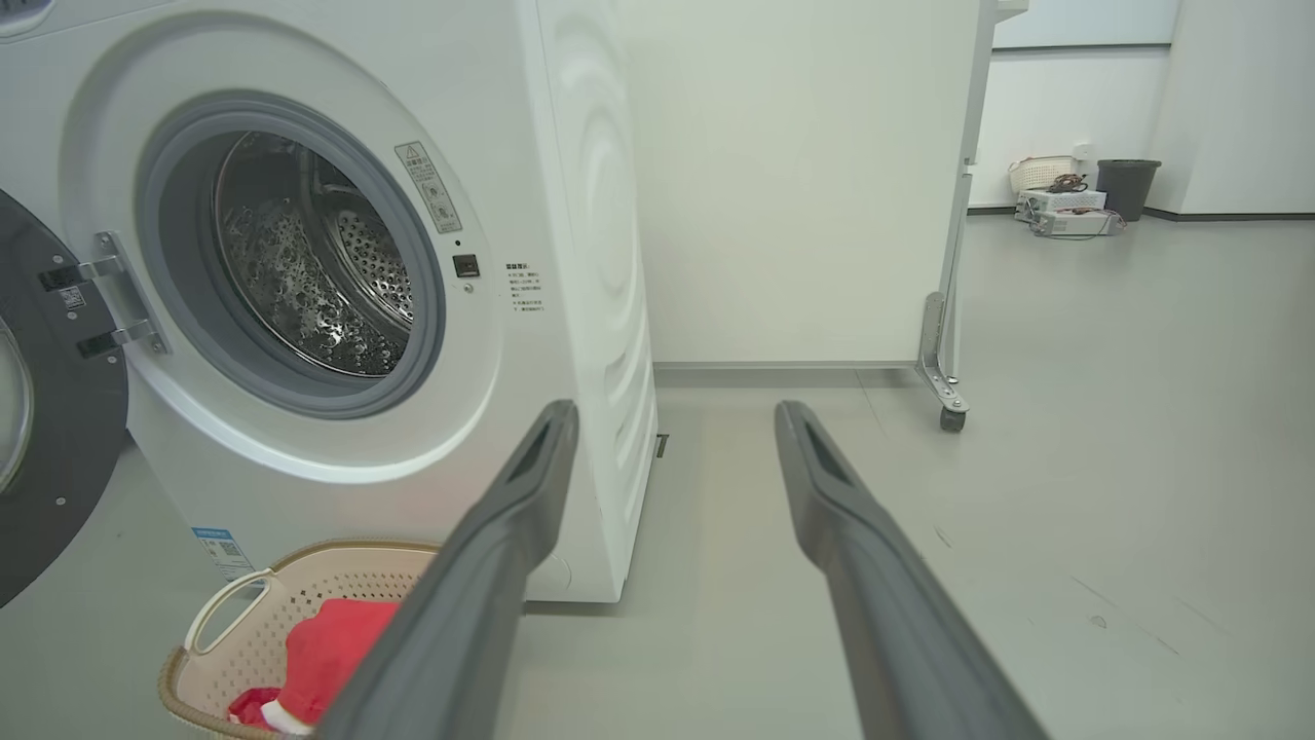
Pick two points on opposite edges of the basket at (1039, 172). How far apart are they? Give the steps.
Real size ~ 39.5 cm
Edge pixels: (1010, 179), (1075, 164)
Size in pixels = sqrt((1075 - 1010)**2 + (179 - 164)**2) = 67 px
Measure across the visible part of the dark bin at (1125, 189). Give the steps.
Real size ~ 27.9 cm
Edge pixels: (1096, 188), (1147, 191)
Size in pixels = sqrt((1147 - 1096)**2 + (191 - 188)**2) = 51 px
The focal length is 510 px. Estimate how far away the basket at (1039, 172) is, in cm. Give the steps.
Depth = focal length * real size / size in pixels = 510 * 39.5 / 67 = 300.7 cm
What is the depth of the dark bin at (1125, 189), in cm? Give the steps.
Depth = focal length * real size / size in pixels = 510 * 27.9 / 51 = 279.0 cm
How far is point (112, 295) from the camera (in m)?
0.512
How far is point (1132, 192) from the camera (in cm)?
286.3
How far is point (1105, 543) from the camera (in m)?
0.695
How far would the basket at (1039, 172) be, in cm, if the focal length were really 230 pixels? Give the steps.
Depth = focal length * real size / size in pixels = 230 * 39.5 / 67 = 135.6 cm
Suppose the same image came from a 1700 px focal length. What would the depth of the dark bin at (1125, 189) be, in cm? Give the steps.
Depth = focal length * real size / size in pixels = 1700 * 27.9 / 51 = 930.0 cm
